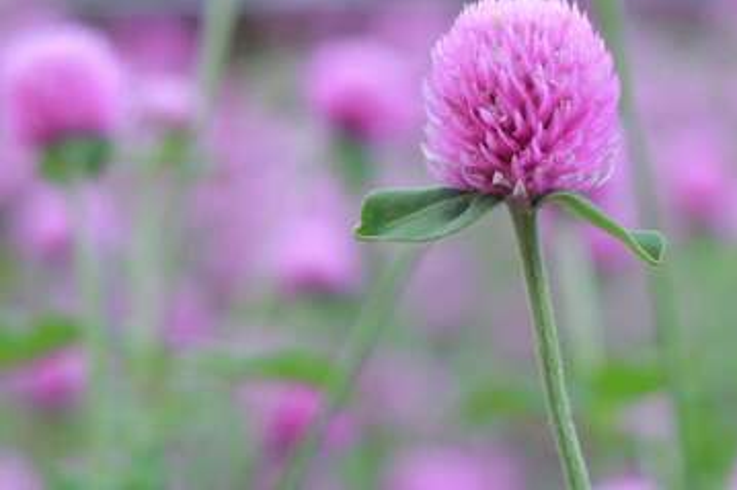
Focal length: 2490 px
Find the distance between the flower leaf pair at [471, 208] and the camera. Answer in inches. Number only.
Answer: 9.9
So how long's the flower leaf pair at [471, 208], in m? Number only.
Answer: 0.031
